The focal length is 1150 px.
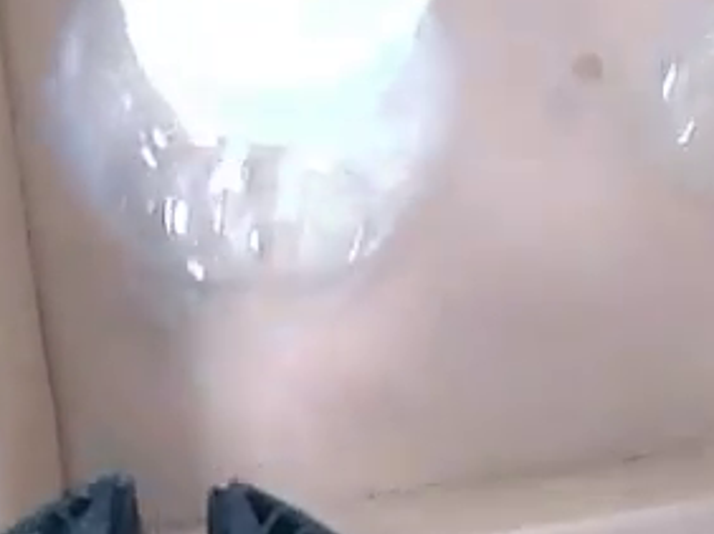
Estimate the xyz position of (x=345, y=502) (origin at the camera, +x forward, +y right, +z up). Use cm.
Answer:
(19.2, -0.2, -4.0)

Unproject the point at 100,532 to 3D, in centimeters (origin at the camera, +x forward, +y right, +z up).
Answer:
(11.5, -2.6, -2.7)

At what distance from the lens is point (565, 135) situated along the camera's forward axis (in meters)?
0.204

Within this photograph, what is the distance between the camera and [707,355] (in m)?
0.202

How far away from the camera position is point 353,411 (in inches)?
7.66

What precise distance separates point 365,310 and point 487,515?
0.048 m

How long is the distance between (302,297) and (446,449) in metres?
0.036

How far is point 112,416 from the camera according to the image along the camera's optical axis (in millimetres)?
190

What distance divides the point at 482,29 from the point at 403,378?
62mm

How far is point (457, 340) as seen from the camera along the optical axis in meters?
0.198

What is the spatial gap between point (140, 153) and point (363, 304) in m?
0.046

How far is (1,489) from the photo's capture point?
14.3 centimetres

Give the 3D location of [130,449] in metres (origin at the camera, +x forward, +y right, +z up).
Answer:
(0.190, -0.038, -0.031)

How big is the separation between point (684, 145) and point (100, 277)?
4.02 inches

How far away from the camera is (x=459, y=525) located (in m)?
0.158

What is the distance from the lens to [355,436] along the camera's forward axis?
0.194 meters

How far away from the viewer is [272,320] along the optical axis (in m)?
0.195

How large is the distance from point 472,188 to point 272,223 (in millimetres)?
35
